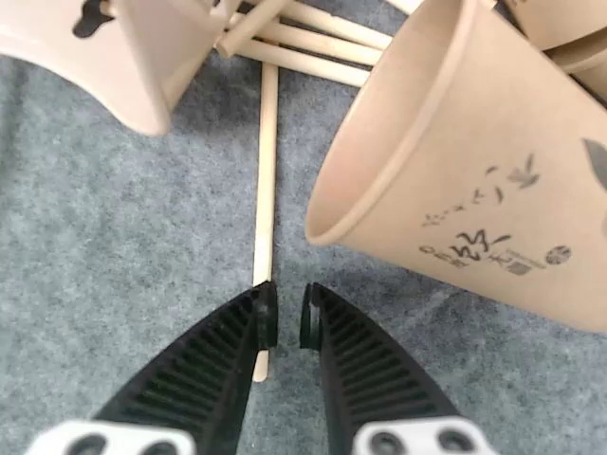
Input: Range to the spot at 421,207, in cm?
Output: Around 8.8 centimeters.
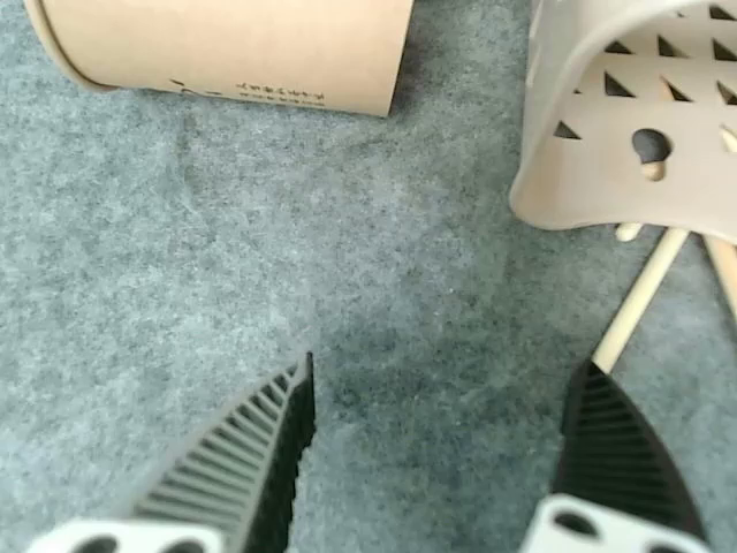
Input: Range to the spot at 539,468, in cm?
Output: Around 13.4 centimeters.
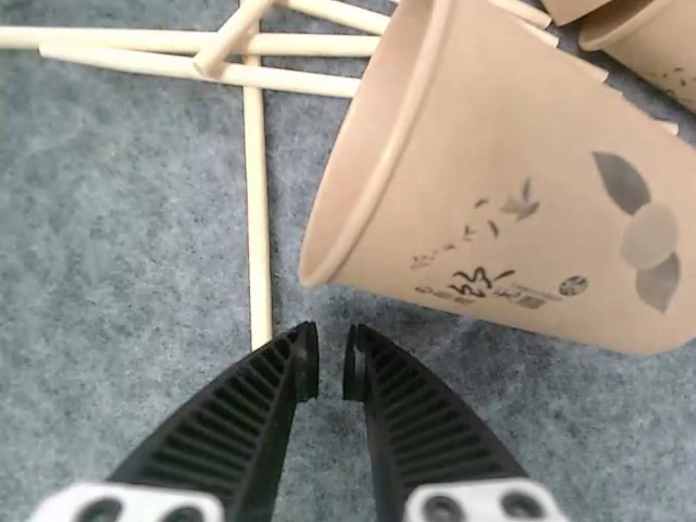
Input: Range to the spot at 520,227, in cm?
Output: Around 9.0 centimeters.
